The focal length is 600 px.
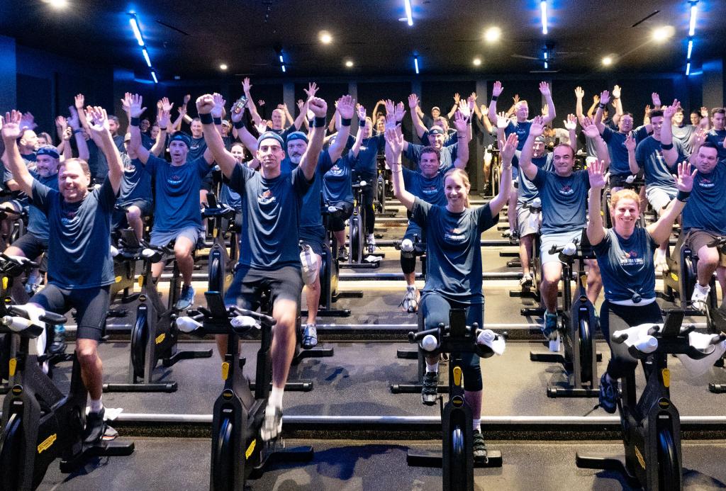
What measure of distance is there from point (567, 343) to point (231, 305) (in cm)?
247

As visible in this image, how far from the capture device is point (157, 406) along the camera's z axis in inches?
149

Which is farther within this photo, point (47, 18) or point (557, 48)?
point (557, 48)

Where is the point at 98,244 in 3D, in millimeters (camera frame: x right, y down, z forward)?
(-1543, -8, 3486)

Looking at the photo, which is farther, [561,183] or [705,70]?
[705,70]

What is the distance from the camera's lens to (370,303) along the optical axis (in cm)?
579

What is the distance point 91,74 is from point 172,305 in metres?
10.3

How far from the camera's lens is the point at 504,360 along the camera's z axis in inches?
179

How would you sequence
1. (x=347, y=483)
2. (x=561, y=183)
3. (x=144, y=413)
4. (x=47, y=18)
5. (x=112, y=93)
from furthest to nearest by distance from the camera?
(x=112, y=93)
(x=47, y=18)
(x=561, y=183)
(x=144, y=413)
(x=347, y=483)

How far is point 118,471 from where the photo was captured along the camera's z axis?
320 centimetres

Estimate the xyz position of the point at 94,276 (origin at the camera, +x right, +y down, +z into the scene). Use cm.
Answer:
(-154, 18, 344)

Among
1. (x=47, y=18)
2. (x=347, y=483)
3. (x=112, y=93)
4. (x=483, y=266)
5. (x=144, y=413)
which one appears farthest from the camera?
(x=112, y=93)

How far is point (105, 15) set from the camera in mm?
9195

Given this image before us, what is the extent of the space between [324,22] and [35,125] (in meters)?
4.87

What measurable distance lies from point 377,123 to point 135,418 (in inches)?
268

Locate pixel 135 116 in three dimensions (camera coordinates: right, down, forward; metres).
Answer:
(-1.94, -1.10, 5.11)

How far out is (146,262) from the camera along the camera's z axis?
419cm

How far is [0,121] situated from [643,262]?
473cm

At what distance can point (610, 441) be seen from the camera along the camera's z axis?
347cm

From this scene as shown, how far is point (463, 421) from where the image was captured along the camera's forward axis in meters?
2.62

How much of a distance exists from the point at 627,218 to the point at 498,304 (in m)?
2.44

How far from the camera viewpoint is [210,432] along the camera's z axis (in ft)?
11.8

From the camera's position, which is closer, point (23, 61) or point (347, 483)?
point (347, 483)
